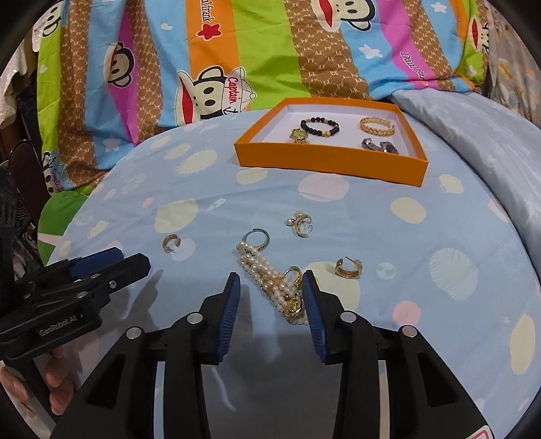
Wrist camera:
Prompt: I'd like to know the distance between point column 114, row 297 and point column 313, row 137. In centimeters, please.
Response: About 30.2 centimeters.

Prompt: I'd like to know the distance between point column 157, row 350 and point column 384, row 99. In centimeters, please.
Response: About 54.1 centimeters.

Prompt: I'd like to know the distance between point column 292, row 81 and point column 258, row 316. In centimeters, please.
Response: About 50.9 centimeters.

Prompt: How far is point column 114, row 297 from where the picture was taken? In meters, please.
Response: About 0.144 meters.

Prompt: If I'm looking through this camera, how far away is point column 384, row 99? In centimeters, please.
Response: About 36.1 centimeters.

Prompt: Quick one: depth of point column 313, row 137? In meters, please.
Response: About 0.268 meters.

